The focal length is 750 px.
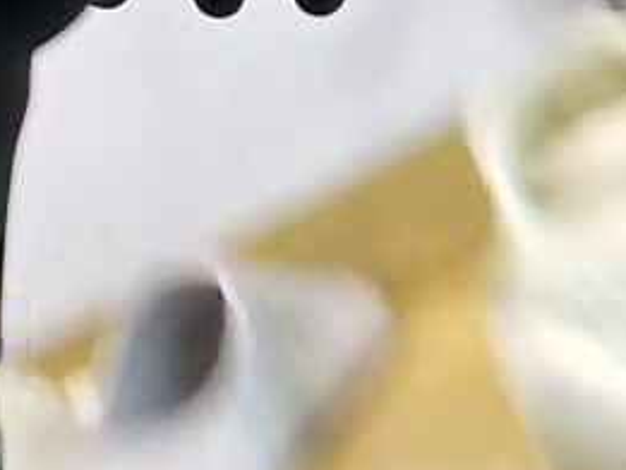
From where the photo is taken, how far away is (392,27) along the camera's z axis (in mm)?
423

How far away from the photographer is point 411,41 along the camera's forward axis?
421 millimetres

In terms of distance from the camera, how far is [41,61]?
1.628 feet

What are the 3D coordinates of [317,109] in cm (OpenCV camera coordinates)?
(0.3, -7.3, 43.9)

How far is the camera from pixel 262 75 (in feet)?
1.469

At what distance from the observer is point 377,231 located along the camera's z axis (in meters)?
0.388

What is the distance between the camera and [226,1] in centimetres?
18.6

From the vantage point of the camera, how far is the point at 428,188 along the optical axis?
14.94 inches

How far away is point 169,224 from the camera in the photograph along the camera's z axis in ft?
1.554

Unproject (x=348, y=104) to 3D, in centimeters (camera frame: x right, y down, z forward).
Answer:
(2.0, -7.4, 43.3)

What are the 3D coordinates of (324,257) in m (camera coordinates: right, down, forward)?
(0.005, 0.011, 0.397)

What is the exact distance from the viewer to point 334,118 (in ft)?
1.432
